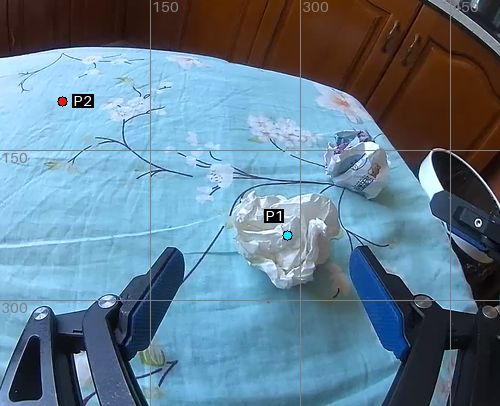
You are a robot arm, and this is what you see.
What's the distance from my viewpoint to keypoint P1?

around 13.7 centimetres

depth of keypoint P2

around 20.5 centimetres

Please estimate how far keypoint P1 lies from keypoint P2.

around 26.0 centimetres

